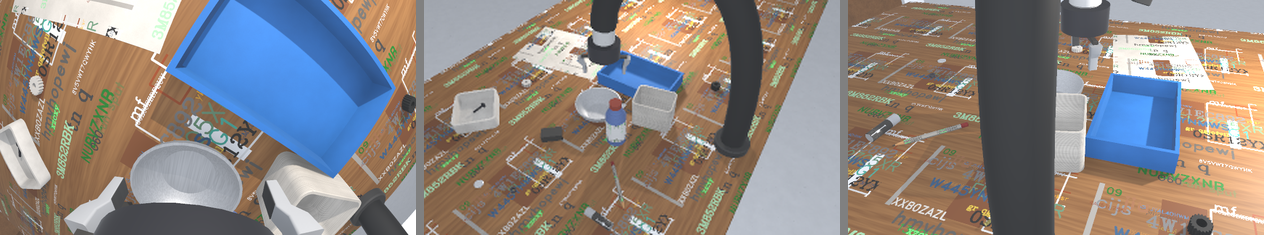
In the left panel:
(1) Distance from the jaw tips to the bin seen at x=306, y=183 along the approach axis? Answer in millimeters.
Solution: around 32 mm
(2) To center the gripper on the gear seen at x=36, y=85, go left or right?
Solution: left
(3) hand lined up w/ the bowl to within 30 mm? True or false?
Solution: false
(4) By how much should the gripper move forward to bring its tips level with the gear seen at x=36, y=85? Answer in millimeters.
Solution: around 93 mm
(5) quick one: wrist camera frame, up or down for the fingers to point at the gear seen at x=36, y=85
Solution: up
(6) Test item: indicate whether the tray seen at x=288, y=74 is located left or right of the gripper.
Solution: right
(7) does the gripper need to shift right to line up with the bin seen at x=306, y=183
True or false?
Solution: true
